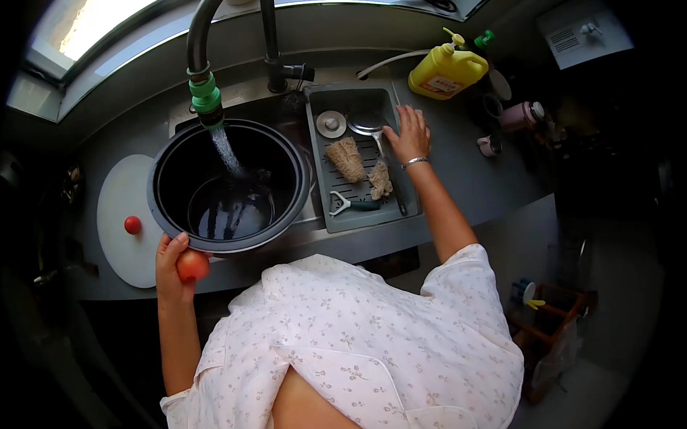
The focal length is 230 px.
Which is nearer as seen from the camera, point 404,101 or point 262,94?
point 262,94

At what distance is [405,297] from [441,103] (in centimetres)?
62.4

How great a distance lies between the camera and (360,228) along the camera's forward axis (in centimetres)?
55.8

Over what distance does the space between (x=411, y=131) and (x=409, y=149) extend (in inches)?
1.66

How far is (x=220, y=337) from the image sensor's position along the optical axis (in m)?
0.215

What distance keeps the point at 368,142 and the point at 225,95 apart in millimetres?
430

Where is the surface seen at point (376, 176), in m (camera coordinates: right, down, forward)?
(0.092, -0.107, 0.621)

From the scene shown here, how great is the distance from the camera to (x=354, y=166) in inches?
22.91

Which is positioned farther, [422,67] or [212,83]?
[422,67]

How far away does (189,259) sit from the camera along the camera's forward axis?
0.844 feet

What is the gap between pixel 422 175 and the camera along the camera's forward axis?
1.348 ft

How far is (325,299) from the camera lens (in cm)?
24.8

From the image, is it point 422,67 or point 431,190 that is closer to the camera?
point 431,190

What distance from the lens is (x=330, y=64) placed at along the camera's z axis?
511mm

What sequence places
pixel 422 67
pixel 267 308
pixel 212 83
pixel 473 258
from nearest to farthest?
1. pixel 212 83
2. pixel 267 308
3. pixel 473 258
4. pixel 422 67

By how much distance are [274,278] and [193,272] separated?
0.124m

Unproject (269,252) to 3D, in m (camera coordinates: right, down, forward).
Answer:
(-0.198, 0.101, 0.574)

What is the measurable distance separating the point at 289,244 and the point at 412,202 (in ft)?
1.161

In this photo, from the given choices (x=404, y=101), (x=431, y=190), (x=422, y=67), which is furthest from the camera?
(x=404, y=101)

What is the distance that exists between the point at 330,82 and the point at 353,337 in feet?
1.920

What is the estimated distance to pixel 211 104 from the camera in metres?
0.225

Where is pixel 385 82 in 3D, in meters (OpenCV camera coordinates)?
(0.124, -0.380, 0.557)

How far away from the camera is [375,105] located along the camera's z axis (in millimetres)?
691
